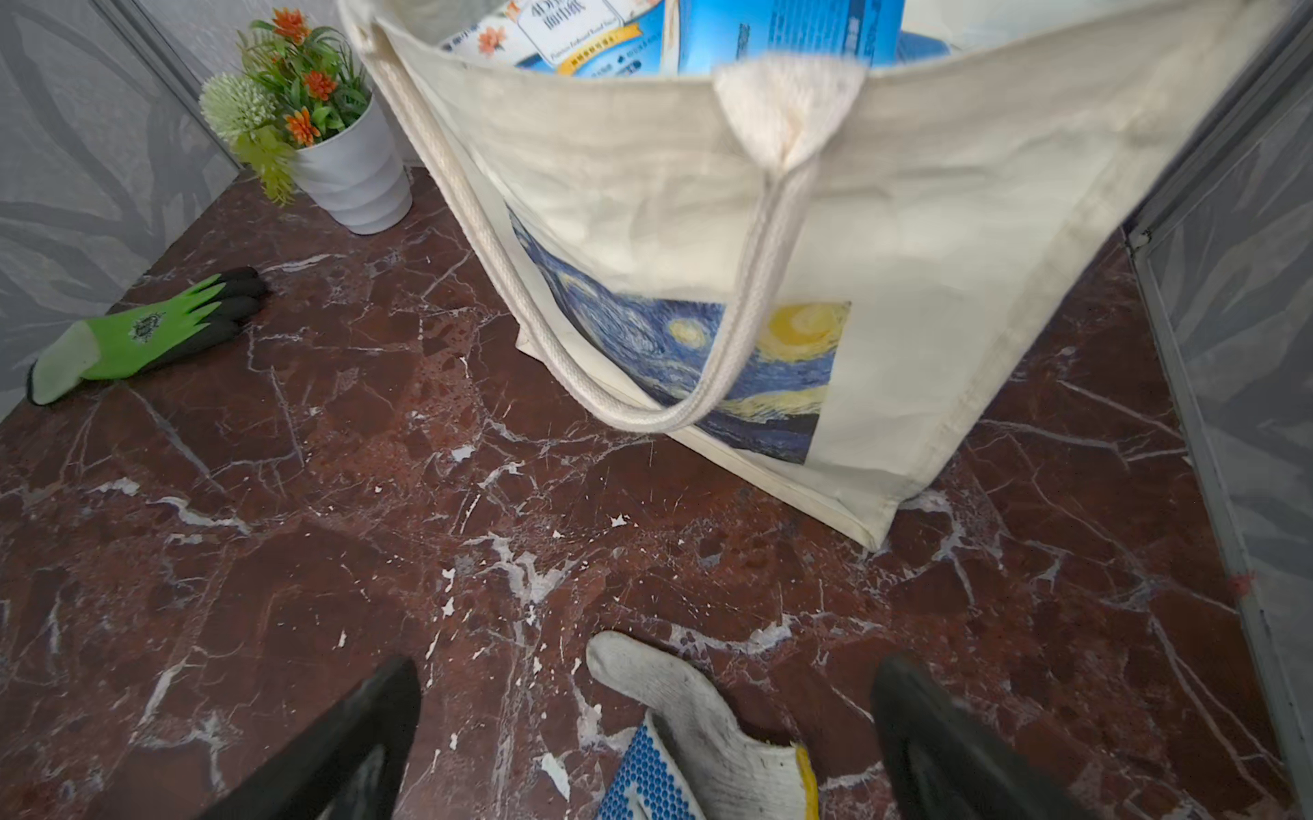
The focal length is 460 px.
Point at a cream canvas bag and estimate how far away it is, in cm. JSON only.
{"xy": [888, 235], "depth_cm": 15.7}
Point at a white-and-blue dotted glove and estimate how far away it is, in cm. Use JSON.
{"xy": [696, 738], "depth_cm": 28.8}
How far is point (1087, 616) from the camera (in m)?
0.301
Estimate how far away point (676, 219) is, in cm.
16.8
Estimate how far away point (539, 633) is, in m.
0.336
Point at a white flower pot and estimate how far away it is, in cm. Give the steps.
Position in the image: (340, 171)
Edge pixels: (320, 207), (397, 147)
Size in the image = √((397 - 320)² + (207 - 147)²) = 98 px
Physical size ≈ 11.0 cm
Depth = focal length · physical size / size in the image = 460 · 11.0 / 98 = 51.6 cm
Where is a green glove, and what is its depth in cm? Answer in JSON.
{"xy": [141, 334], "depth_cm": 51.7}
